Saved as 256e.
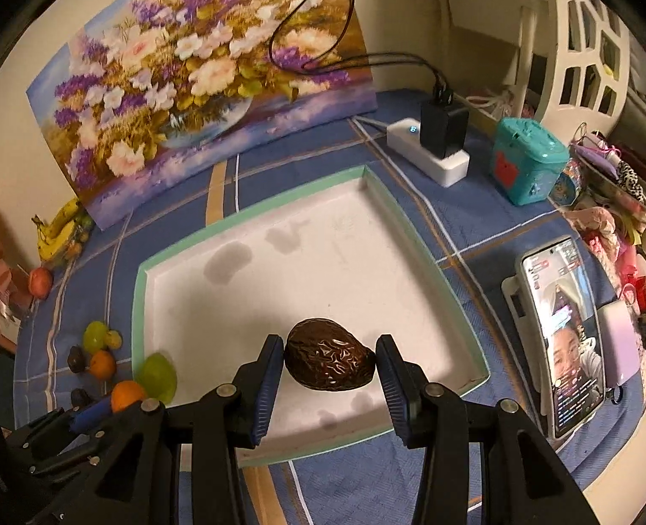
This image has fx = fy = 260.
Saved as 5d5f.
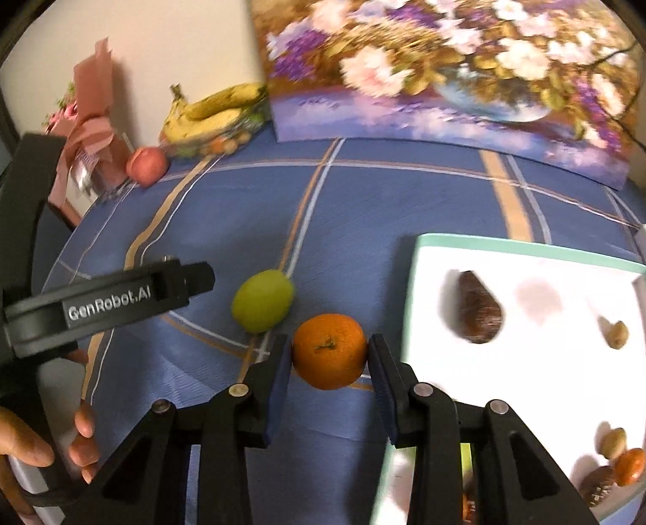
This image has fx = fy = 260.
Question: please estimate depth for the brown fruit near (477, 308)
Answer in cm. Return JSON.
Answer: {"result_cm": 14.0}

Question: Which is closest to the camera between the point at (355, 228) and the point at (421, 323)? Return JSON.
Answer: {"result": "point at (421, 323)"}

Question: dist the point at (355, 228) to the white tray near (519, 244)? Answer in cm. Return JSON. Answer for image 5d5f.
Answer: {"result_cm": 14.2}

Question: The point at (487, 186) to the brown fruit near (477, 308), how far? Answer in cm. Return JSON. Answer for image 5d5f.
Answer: {"result_cm": 16.4}

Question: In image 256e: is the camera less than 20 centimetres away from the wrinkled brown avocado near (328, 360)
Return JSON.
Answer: {"result": true}

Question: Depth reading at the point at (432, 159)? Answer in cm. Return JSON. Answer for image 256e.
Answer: {"result_cm": 26.3}

